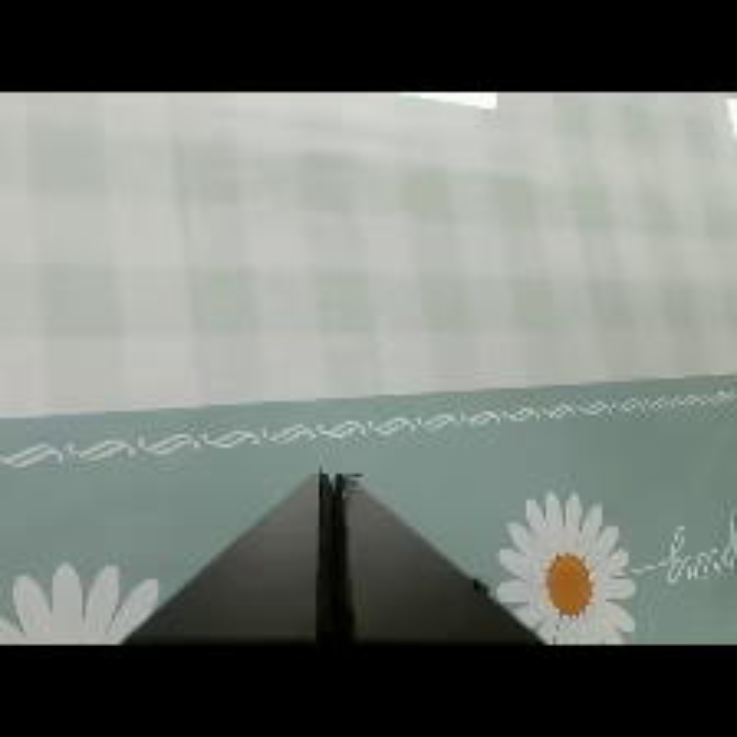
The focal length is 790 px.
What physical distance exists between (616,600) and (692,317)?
0.245 m

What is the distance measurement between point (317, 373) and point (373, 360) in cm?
4.0

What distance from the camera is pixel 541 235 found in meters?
0.578

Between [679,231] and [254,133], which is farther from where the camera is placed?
[679,231]

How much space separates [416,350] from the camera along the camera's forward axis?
502 millimetres

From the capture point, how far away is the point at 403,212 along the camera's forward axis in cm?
52.2

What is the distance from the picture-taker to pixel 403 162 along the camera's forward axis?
0.531 meters

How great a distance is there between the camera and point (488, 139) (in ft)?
1.882

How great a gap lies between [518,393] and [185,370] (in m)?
0.230

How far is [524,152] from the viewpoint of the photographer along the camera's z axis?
1.931 feet

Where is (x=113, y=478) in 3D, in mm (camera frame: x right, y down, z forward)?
(-115, 49, 397)

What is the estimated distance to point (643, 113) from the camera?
667mm

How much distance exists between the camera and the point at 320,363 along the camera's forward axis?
0.468 metres

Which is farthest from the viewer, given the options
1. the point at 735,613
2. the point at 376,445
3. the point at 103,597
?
the point at 735,613

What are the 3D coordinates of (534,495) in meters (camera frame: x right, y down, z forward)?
(0.126, 0.075, 0.522)

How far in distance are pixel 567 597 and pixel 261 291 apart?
280 millimetres

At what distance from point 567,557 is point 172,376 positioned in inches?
11.27

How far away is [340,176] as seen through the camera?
1.653 ft

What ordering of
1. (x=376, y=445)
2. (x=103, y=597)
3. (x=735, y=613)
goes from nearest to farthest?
(x=103, y=597) → (x=376, y=445) → (x=735, y=613)

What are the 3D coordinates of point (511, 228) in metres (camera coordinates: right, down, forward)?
(0.120, -0.109, 0.566)

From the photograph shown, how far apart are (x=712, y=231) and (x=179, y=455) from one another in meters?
0.507

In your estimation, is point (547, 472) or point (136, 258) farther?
point (547, 472)

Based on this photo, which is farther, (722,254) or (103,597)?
(722,254)
